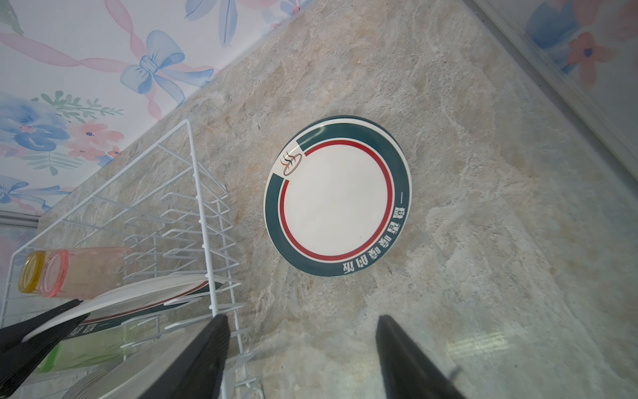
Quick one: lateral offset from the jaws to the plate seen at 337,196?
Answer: 0.046 metres right
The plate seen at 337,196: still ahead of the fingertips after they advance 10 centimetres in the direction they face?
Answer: Yes
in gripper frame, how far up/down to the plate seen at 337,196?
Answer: 0.033 metres down
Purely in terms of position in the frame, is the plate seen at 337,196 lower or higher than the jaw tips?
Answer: Higher
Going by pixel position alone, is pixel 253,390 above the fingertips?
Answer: No
